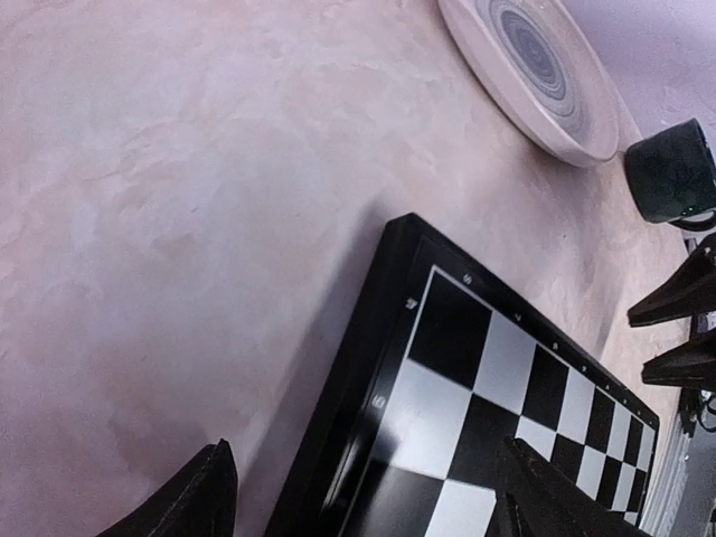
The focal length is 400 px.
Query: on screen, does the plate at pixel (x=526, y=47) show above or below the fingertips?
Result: above
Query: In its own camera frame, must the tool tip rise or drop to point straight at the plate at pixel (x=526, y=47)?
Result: up
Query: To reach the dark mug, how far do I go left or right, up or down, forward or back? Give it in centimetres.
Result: right by 27.4cm, then up by 5.1cm, then forward by 21.5cm
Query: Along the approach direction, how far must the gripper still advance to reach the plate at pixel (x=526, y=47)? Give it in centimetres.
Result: roughly 20.5cm
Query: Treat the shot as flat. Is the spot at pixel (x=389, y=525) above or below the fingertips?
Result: below
